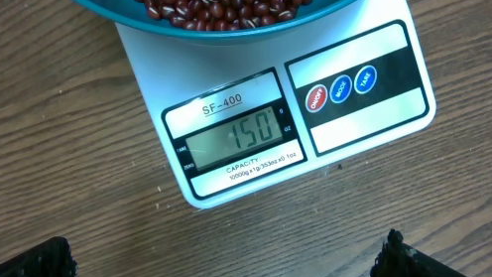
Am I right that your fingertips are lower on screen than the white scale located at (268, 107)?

yes

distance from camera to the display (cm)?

18.1

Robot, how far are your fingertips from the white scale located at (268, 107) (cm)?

10.2

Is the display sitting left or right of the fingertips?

right

